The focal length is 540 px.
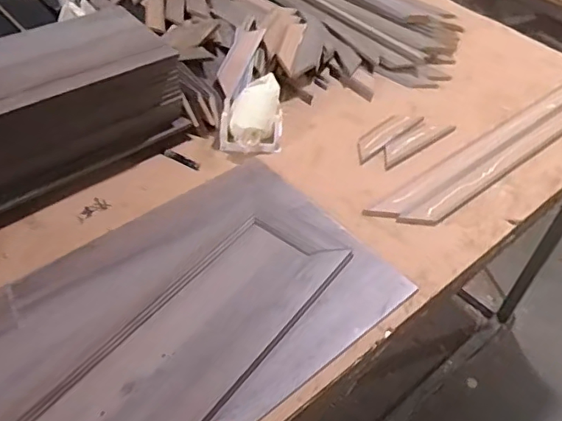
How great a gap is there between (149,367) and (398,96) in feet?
2.406

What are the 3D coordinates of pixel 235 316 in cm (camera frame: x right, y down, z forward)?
(-5.9, 13.7, 70.5)

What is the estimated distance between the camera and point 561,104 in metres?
1.079

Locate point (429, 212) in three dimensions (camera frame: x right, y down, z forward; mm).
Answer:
(240, 3, 879)

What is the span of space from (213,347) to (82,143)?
0.372 m

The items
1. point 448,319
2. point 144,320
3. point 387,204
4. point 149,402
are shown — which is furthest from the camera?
point 448,319

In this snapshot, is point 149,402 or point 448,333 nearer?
point 149,402

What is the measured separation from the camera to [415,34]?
123.4cm

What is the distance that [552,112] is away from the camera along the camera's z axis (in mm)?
1068

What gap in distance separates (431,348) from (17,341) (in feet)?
4.251

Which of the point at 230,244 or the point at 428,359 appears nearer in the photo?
the point at 230,244

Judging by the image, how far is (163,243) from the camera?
0.798 metres

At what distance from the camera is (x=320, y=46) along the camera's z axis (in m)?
1.132

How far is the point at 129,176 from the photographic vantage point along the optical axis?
2.957 feet

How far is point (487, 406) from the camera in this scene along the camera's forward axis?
1.478 metres

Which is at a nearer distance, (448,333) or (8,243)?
(8,243)

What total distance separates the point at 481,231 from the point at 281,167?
0.348m

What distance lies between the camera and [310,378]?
2.202 feet

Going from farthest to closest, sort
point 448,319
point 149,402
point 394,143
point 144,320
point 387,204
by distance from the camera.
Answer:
point 448,319 > point 394,143 > point 387,204 > point 144,320 > point 149,402

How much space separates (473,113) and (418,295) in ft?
1.553

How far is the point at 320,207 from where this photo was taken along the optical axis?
872 mm

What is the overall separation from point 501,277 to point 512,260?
0.067 metres

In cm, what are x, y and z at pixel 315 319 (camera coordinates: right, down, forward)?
(4.6, 14.5, 72.3)
